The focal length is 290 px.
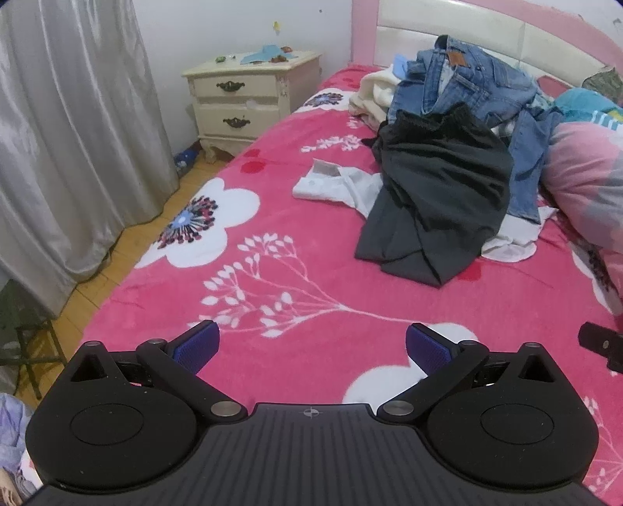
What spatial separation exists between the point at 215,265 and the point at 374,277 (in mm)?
219

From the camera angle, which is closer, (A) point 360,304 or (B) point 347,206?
(A) point 360,304

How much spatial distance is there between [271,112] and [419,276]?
1015 mm

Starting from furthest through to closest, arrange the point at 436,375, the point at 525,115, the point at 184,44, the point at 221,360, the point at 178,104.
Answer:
1. the point at 178,104
2. the point at 184,44
3. the point at 525,115
4. the point at 221,360
5. the point at 436,375

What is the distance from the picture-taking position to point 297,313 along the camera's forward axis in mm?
348

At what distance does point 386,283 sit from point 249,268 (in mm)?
186

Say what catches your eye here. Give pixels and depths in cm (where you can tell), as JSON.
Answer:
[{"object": "dark grey garment", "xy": [436, 191], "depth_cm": 41.1}, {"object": "cream nightstand", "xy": [245, 101], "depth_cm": 110.4}, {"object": "rolled pink quilt", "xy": [588, 182]}, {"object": "grey curtain", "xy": [66, 148]}, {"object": "pink flowered bedspread", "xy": [296, 241], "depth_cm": 42.5}, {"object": "white shirt", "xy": [335, 187], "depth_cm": 48.9}]

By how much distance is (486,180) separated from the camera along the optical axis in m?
0.397

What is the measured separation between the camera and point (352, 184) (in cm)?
47.9

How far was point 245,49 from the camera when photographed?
124.9 cm

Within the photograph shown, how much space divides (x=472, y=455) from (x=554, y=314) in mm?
437

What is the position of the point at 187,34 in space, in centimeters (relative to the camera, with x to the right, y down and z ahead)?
(-60.3, -105.3, 99.5)

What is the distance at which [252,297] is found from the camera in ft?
1.186

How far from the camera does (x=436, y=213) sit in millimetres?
399

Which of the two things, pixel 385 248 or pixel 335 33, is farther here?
pixel 335 33

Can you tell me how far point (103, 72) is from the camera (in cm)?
73.7

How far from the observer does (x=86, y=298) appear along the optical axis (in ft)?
2.986

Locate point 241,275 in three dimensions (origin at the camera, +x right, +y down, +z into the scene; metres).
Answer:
(-0.097, 0.027, 0.382)
